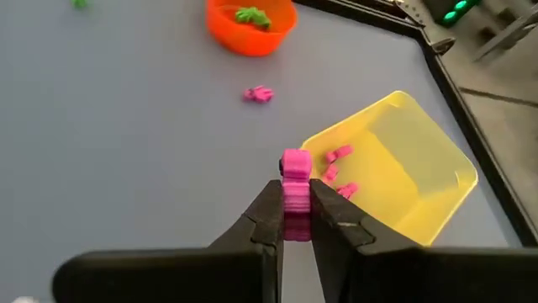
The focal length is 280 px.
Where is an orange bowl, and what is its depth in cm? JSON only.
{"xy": [250, 41], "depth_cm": 32.4}
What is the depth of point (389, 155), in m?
0.35
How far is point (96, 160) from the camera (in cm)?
22.6
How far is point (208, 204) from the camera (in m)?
0.24
